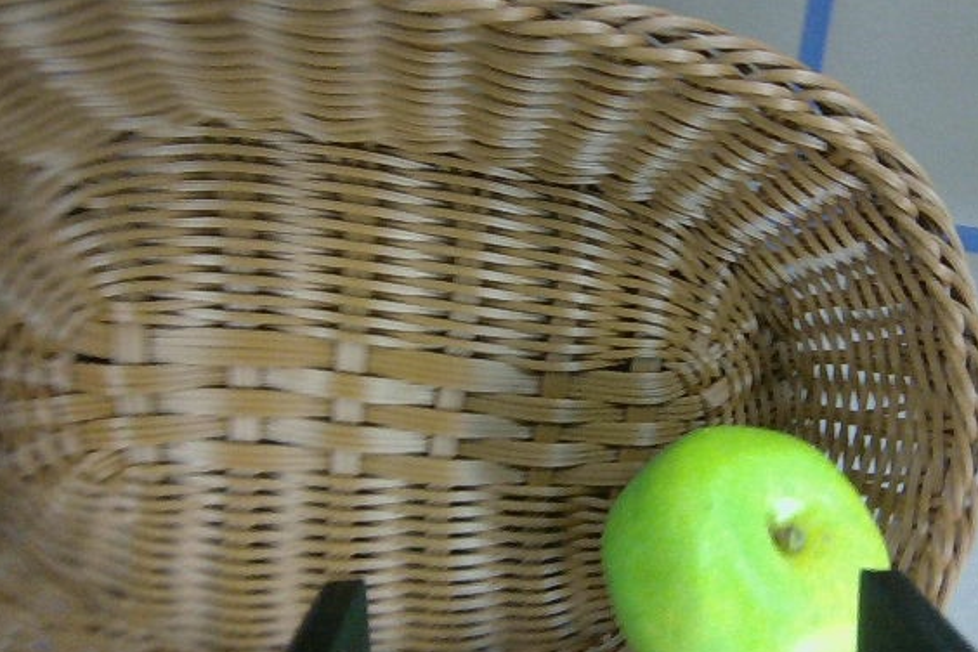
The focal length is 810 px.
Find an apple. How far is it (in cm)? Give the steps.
Position in the image: (758, 519)
Endpoints: (621, 631), (863, 499)
Apparent size = sqrt((863 - 621)^2 + (631 - 499)^2) = 276 px
Actual size: about 8.5 cm
Depth = focal length * actual size / apparent size = 810 * 8.5 / 276 = 24.9 cm
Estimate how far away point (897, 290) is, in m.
0.25
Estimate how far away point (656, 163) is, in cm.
25.2
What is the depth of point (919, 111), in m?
0.30
